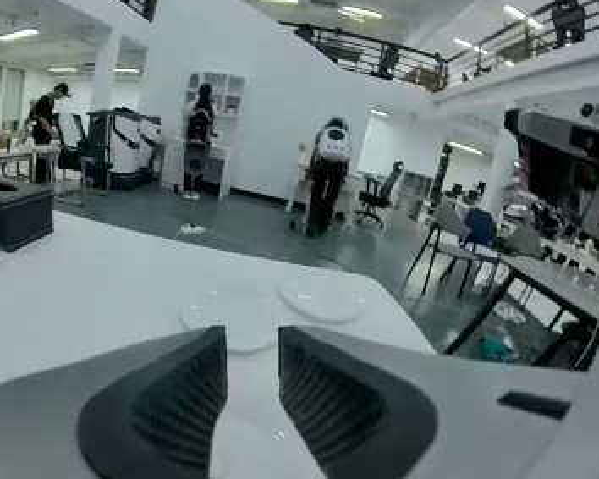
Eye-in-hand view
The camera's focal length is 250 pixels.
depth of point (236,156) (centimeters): 388
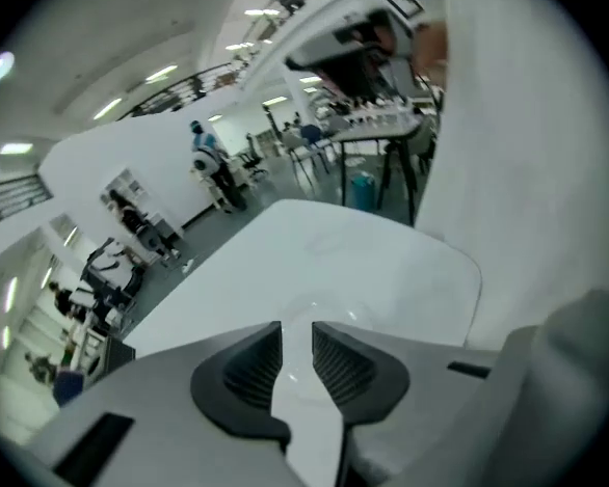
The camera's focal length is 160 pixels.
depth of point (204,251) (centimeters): 215
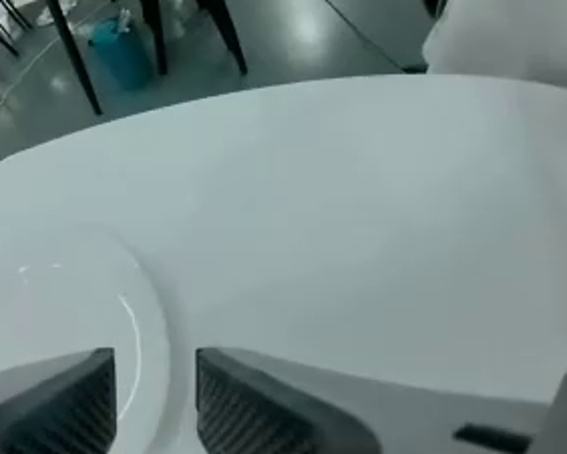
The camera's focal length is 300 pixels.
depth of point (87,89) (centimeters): 112
